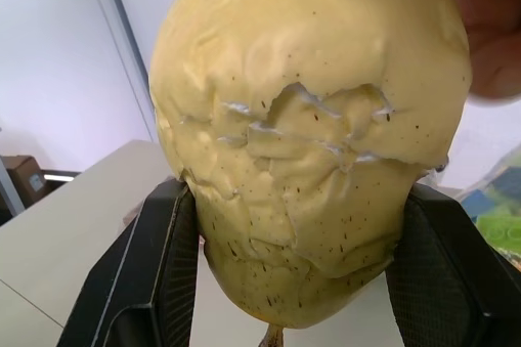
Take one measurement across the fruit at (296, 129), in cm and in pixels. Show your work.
Real span: about 5.7 cm
Endpoints: (190, 189), (465, 34)
Apparent span = sqrt((465 - 190)^2 + (189 - 34)^2) = 316 px
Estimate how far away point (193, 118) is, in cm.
7.4
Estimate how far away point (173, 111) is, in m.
0.078
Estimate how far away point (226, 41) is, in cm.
6.8
